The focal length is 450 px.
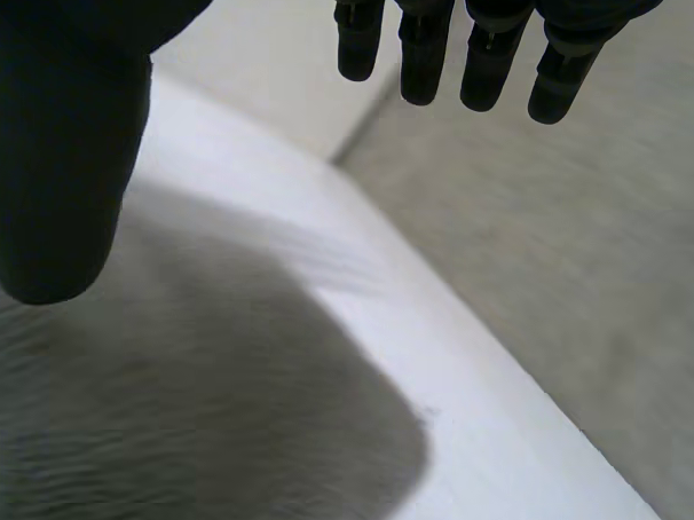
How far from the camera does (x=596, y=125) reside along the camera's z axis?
623 mm

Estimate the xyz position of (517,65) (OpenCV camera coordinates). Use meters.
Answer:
(0.269, -0.307, 0.714)

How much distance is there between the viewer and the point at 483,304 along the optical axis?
2.242 feet

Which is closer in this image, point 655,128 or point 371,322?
point 371,322

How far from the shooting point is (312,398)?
277 millimetres

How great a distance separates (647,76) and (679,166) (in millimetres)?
133

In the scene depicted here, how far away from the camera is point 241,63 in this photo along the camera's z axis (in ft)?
2.29

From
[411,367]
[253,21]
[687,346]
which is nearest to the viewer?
[411,367]

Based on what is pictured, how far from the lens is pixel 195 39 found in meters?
0.64

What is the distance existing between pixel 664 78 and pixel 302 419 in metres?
0.63

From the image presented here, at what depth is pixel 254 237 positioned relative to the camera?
40.7 cm

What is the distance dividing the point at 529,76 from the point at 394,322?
1.589 feet

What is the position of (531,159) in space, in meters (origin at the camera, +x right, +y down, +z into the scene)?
(0.275, -0.149, 0.673)

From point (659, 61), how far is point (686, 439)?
46.6 cm

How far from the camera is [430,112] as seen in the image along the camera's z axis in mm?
807

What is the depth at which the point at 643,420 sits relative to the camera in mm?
533

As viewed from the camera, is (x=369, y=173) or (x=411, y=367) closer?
(x=411, y=367)

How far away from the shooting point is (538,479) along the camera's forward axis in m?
0.38

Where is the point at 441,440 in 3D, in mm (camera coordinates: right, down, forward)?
(69, 132, 330)

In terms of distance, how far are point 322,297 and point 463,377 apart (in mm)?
172

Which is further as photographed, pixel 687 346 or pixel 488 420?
pixel 687 346

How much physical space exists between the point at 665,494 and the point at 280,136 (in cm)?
74.9

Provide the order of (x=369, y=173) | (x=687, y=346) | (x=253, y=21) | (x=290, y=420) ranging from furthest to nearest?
(x=369, y=173) > (x=253, y=21) > (x=687, y=346) > (x=290, y=420)
